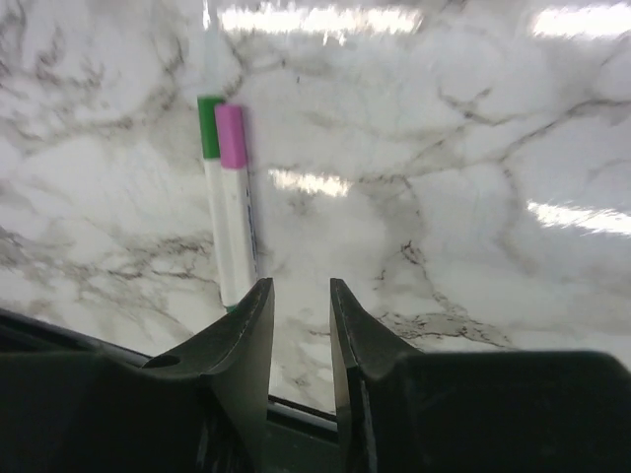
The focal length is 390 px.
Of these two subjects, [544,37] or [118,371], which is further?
[544,37]

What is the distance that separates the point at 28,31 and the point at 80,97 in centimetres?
4.4

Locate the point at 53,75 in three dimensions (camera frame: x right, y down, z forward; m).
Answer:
(-0.153, -0.094, 0.221)

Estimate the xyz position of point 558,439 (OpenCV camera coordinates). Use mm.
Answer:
(19, 16, 30)

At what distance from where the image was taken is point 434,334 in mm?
202

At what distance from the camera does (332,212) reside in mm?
196

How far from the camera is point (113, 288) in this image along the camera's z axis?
27.3 centimetres

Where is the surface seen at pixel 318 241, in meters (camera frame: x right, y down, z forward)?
(0.000, 0.002, 0.204)

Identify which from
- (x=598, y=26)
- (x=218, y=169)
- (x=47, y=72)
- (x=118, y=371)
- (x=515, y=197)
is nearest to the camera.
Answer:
(x=118, y=371)

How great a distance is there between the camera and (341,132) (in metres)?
0.18

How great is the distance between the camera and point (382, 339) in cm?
8.7

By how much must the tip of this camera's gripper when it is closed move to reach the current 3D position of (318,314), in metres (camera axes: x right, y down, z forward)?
(0.007, 0.024, 0.073)

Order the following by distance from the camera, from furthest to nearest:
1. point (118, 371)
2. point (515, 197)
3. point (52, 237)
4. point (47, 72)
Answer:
point (52, 237) > point (47, 72) > point (515, 197) > point (118, 371)

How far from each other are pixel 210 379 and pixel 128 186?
20.6 centimetres

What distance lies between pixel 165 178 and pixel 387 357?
187 millimetres

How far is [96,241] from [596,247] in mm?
287

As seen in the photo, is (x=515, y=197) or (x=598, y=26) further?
(x=515, y=197)

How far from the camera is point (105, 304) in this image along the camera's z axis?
11.18 inches

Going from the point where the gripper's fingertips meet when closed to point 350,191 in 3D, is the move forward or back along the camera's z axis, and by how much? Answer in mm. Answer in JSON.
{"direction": "forward", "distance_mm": 39}

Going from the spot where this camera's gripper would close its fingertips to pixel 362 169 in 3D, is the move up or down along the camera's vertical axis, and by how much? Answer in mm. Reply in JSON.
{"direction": "up", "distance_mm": 52}

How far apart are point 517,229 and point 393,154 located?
0.208 feet

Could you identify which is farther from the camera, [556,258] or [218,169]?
[218,169]

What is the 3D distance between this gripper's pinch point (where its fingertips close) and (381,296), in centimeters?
6.8

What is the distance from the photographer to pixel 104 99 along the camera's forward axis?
0.22 meters

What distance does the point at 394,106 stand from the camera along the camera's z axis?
0.17 m

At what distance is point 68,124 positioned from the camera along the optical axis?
0.758 feet

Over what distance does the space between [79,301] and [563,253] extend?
0.32 meters
